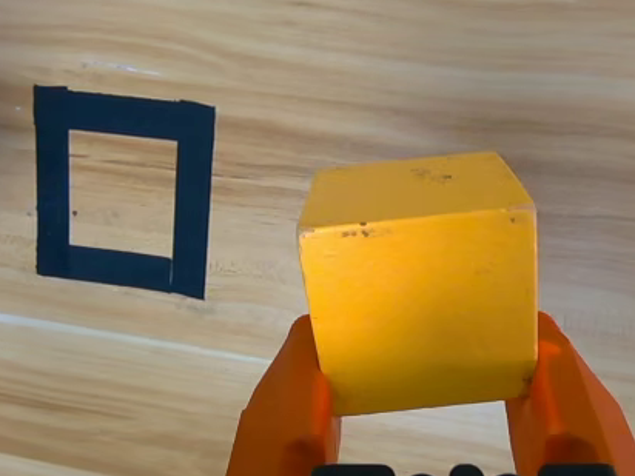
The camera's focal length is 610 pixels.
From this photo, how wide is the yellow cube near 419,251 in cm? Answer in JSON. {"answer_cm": 4.4}
